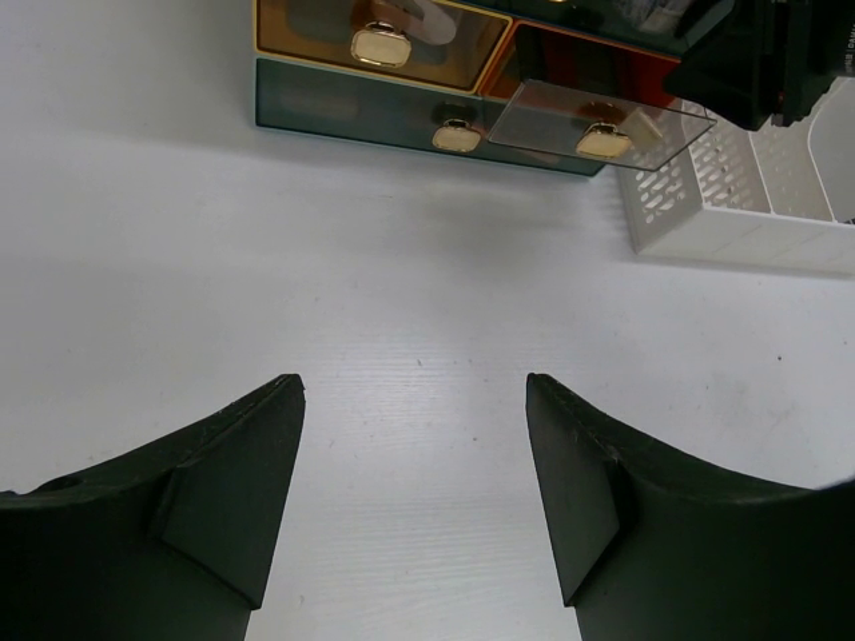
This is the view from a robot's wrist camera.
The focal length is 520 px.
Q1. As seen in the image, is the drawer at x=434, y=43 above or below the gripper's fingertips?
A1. Above.

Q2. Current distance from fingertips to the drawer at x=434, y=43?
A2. 296 mm.

